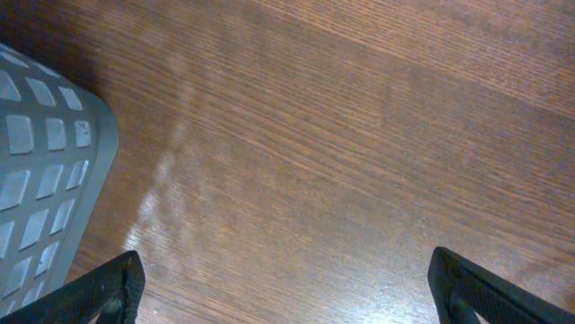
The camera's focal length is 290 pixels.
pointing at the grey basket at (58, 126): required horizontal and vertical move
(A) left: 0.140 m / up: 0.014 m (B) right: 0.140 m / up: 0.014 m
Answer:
A
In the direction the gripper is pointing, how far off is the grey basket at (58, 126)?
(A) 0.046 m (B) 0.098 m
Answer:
B
